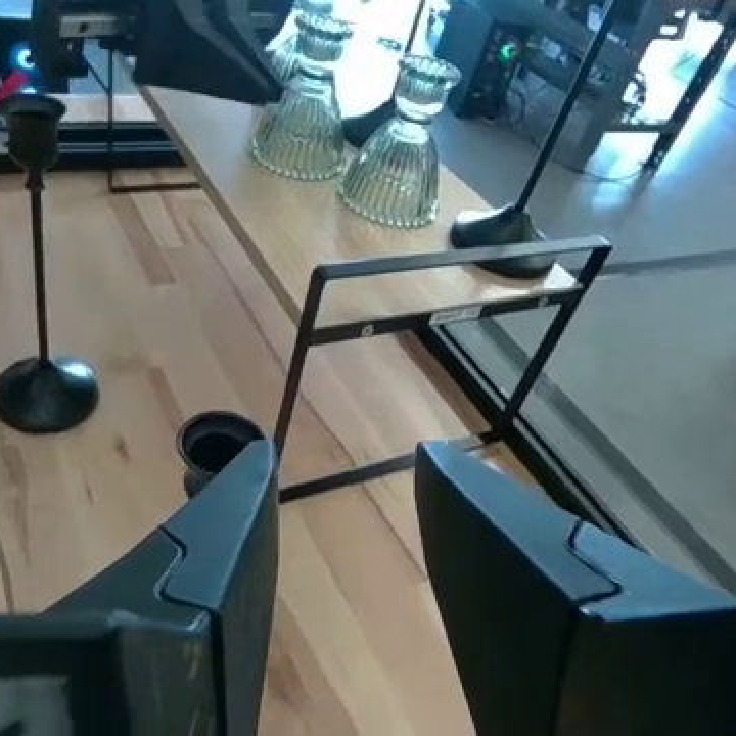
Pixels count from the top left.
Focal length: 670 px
How deep is the short black holder at (48,391) relative to the fingertips, in the gripper's pointing direction?
Options: 17.9 in | 26.1 in | 12.3 in
12.3 in
Sideways move to line up with the short black holder at (48,391), please.
Options: right: 7.0 in | left: 7.0 in
left: 7.0 in
